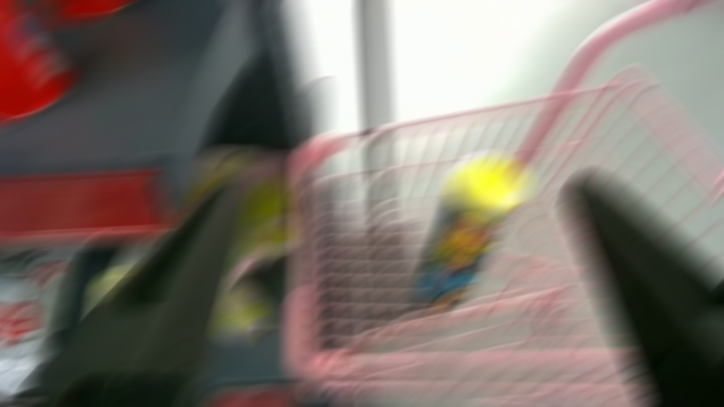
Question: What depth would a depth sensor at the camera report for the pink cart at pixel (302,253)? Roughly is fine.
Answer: It's about 16 inches away.

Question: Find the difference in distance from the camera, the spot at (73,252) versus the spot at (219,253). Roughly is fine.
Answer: Something like 22 inches.

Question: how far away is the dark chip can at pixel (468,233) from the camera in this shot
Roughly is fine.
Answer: The dark chip can at pixel (468,233) sits about 15 inches away.

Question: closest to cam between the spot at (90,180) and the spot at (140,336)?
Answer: The spot at (140,336) is closer.

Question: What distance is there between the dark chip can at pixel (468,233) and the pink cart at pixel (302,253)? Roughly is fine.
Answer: About 6 inches.

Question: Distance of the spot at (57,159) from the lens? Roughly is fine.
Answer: Maybe 9 inches.

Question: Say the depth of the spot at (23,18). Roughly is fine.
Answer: I'd estimate 10 inches.

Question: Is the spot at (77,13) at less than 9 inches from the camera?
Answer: no

